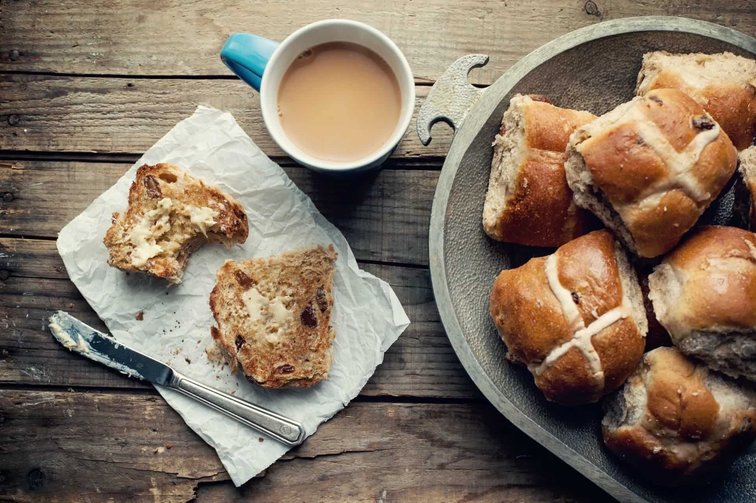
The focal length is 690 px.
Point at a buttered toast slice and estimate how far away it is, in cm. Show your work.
Pixel: (171, 222)
Opposite edges: (105, 243), (235, 201)
Apparent size = √((235 − 105)² + (243 − 201)²) = 137 px
Real size ≈ 8.6 cm
Depth = focal length × real size ÷ apparent size = 690 × 8.6 ÷ 137 = 43.3 cm
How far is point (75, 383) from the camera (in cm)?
46.2
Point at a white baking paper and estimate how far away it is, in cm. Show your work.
Pixel: (190, 297)
Opposite edges: (136, 164), (327, 418)
Apparent size = √((327 − 136)² + (418 − 164)²) = 318 px
Real size ≈ 20.7 cm
Depth = focal length × real size ÷ apparent size = 690 × 20.7 ÷ 318 = 44.9 cm
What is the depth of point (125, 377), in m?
0.46
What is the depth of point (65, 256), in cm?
45.0
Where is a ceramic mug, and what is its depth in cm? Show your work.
Pixel: (280, 56)
Opposite edges: (222, 49), (413, 111)
Apparent size = √((413 − 222)² + (111 − 49)²) = 201 px
Real size ≈ 11.3 cm
Depth = focal length × real size ÷ apparent size = 690 × 11.3 ÷ 201 = 38.8 cm
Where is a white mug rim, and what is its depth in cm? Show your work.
Pixel: (339, 164)
Opposite edges: (260, 108), (414, 97)
Apparent size = √((414 − 260)² + (108 − 97)²) = 154 px
Real size ≈ 8.7 cm
Depth = focal length × real size ÷ apparent size = 690 × 8.7 ÷ 154 = 39.0 cm
